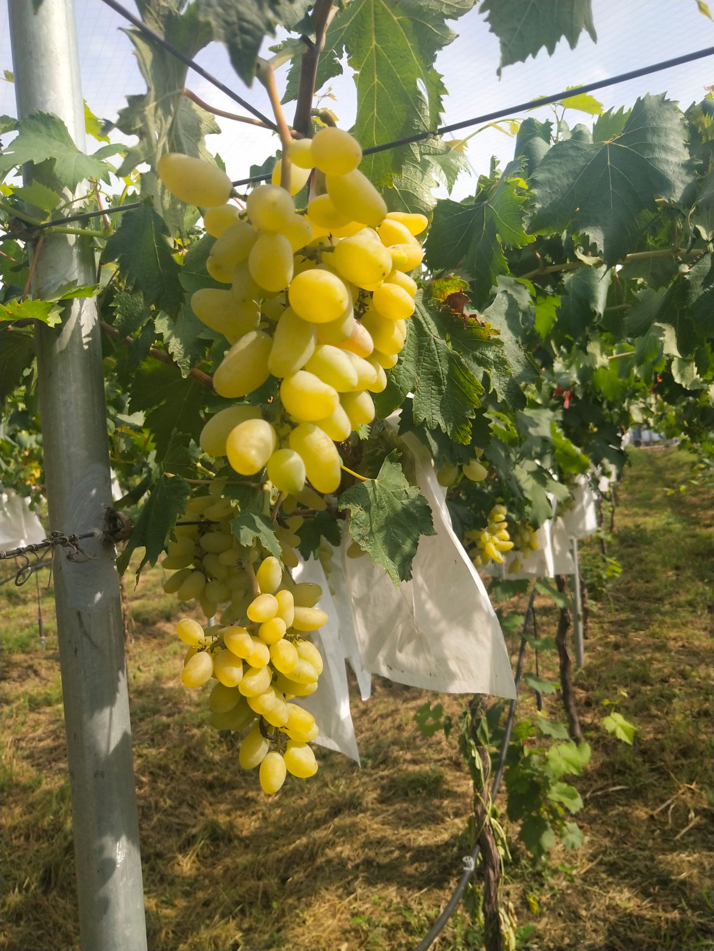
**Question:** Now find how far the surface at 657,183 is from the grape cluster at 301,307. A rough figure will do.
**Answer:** I get 47 cm.

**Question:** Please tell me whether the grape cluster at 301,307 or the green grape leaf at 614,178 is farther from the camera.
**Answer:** The green grape leaf is further away.

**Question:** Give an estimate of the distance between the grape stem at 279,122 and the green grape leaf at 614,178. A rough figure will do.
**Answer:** Just about 47 cm.

